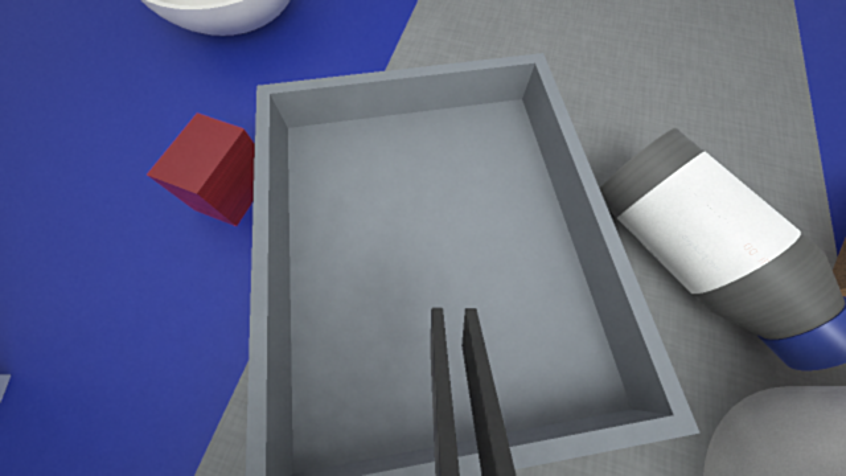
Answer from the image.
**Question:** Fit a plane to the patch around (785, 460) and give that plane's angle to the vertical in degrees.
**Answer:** 1

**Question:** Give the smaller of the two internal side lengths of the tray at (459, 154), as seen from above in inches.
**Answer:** 5.2

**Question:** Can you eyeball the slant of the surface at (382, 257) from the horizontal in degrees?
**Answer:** 0

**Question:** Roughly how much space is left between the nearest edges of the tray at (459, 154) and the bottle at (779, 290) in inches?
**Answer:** 0.3

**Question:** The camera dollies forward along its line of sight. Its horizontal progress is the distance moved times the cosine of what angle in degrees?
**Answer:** 68

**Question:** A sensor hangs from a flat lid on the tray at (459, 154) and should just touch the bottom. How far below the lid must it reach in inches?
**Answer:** 0.9

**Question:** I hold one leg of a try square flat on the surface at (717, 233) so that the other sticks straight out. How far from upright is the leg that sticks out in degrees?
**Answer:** 40

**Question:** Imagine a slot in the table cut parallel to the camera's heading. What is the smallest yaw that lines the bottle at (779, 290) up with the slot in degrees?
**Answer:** 35

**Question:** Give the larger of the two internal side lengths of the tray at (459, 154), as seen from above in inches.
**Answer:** 6.3

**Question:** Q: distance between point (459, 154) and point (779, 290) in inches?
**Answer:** 5.4

